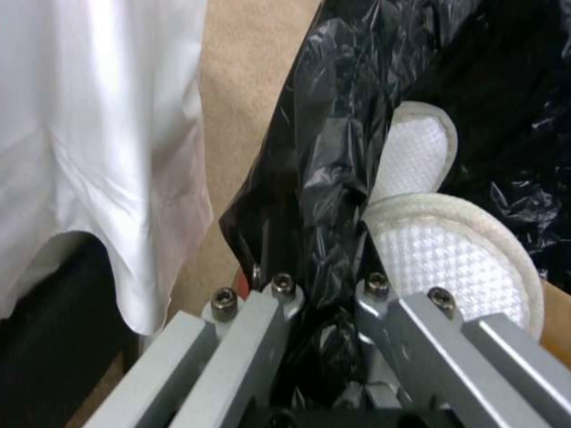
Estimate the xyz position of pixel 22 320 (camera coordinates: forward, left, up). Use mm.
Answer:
(150, 134, -41)

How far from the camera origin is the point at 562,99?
0.162m

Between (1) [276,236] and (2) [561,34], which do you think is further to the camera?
(2) [561,34]

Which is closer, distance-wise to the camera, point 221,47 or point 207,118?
point 207,118

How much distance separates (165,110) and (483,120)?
183 mm

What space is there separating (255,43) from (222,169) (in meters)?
0.435

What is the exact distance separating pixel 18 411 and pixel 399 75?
0.246 meters

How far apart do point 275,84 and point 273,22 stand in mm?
275

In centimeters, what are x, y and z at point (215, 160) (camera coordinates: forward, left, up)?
(68.4, 16.1, 9.2)

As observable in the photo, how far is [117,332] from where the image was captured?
0.257 meters

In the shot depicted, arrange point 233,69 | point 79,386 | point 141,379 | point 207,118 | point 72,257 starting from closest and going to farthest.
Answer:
point 141,379
point 72,257
point 79,386
point 207,118
point 233,69

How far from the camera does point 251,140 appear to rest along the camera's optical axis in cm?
75.7

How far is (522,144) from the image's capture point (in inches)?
7.12

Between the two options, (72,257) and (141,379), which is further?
(72,257)

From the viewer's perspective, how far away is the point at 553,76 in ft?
0.513

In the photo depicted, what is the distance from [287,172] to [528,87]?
148 millimetres

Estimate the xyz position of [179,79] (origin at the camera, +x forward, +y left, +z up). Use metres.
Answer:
(0.170, 0.061, 0.058)

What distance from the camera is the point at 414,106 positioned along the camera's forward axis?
164 mm

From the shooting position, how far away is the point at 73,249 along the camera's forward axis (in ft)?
0.569

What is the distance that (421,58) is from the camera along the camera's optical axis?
4.28 inches

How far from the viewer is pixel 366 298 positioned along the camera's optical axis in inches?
3.77

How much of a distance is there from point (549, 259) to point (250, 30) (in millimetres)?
964

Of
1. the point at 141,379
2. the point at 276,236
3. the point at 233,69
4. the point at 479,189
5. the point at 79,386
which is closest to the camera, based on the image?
the point at 141,379
